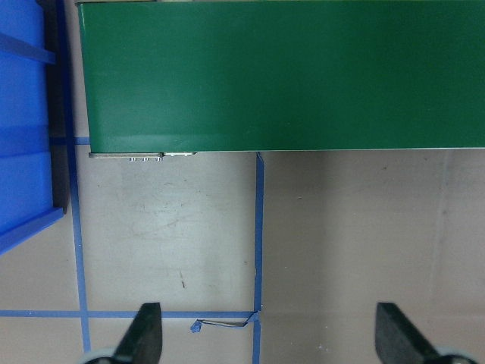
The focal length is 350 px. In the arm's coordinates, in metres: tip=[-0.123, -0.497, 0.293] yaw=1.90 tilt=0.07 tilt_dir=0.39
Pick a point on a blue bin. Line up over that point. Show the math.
Blue bin: pixel (27, 212)
Going straight down, the gripper lands at: (253, 187)
Gap right in the image ≈ -0.251 m
Gap up in the image ≈ -0.011 m
Image right, in the arm's axes = (cos(yaw), sin(yaw)) = (cos(1.90), sin(1.90)) = (-0.323, 0.946)
Image up, in the arm's axes = (-sin(yaw), cos(yaw)) = (-0.946, -0.323)
Move = gap right × image right + gap up × image up = -0.251 × (-0.323, 0.946) + (-0.011) × (-0.946, -0.323) = (0.091, -0.234) m
New position = tip + move = (-0.123, -0.497) + (0.091, -0.234) = (-0.032, -0.731) m
Length of the move = √(0.091² + (-0.234)²) = 0.251 m
Lined up before the move (within 0.02 m)? 0.251 ≥ 0.02, so no
